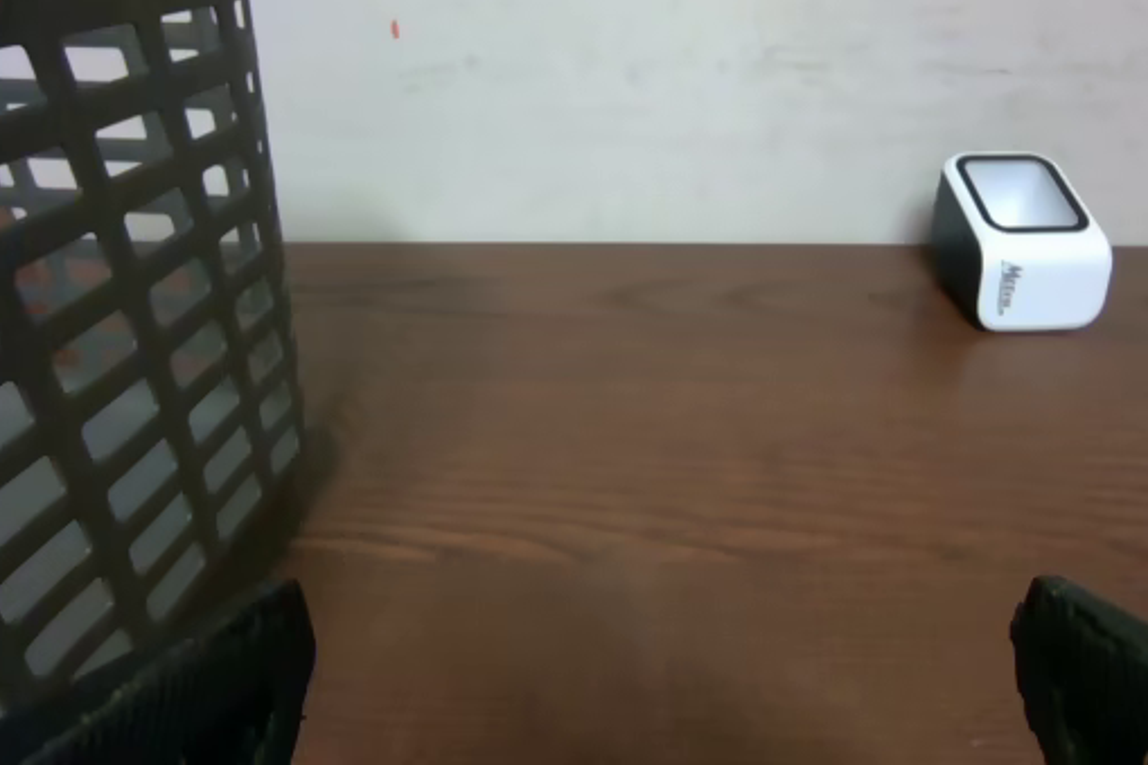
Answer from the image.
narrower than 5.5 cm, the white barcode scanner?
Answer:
no
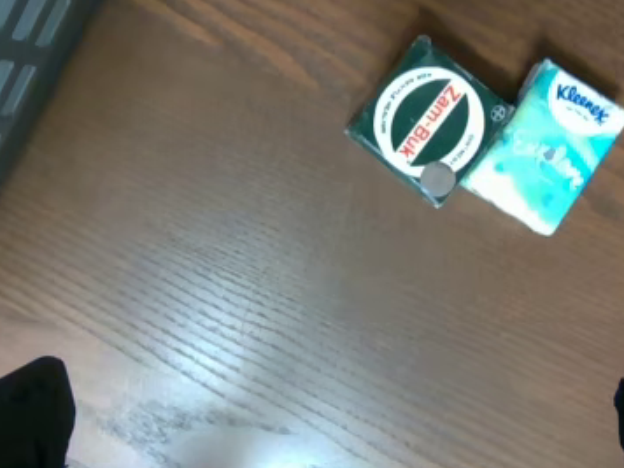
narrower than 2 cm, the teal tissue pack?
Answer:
no
